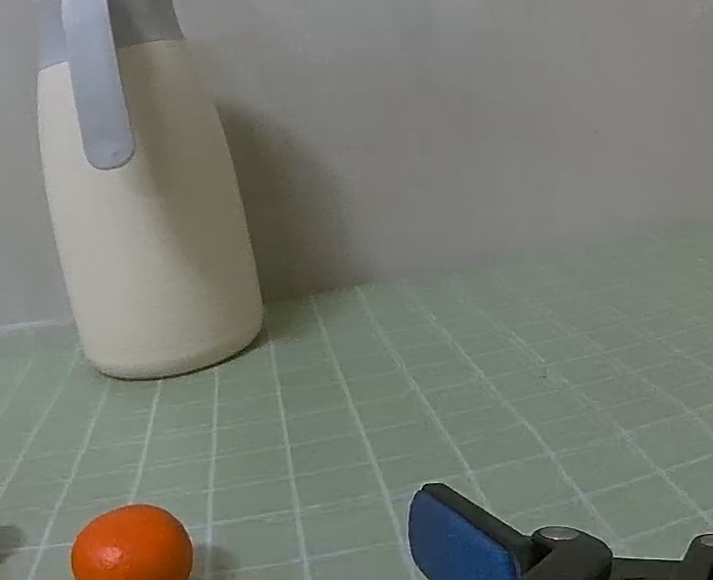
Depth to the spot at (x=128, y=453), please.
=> 35.5 centimetres
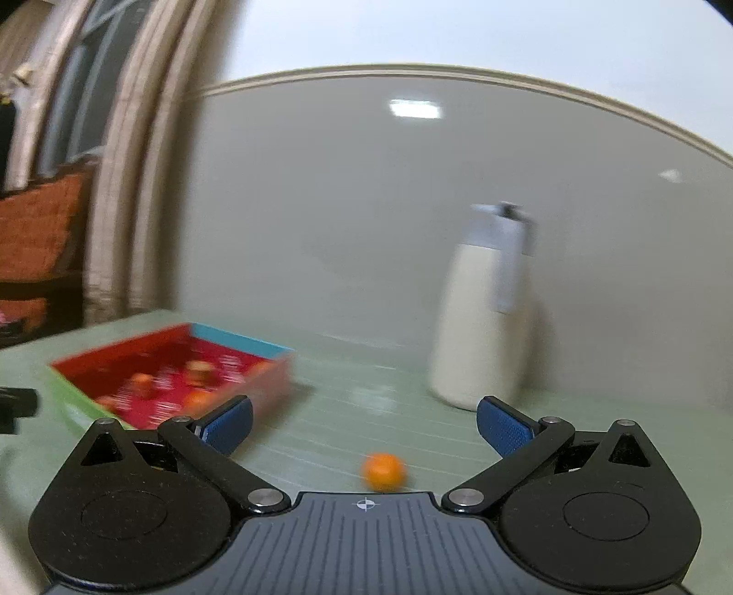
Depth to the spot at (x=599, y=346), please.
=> 48.5 centimetres
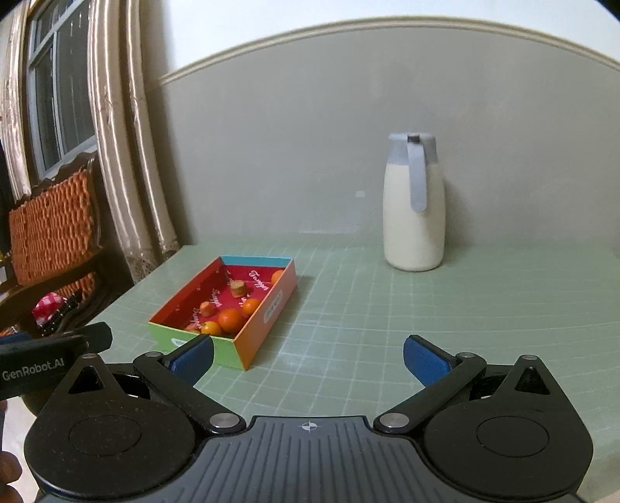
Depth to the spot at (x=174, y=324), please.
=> 44.9 centimetres
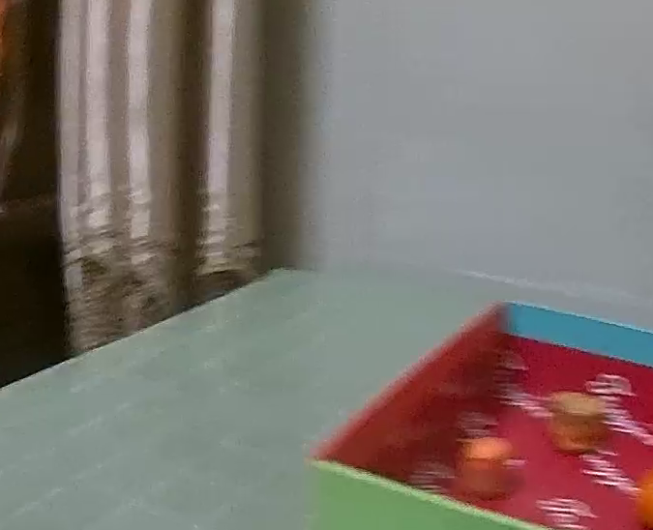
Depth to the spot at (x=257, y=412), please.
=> 39.9 centimetres
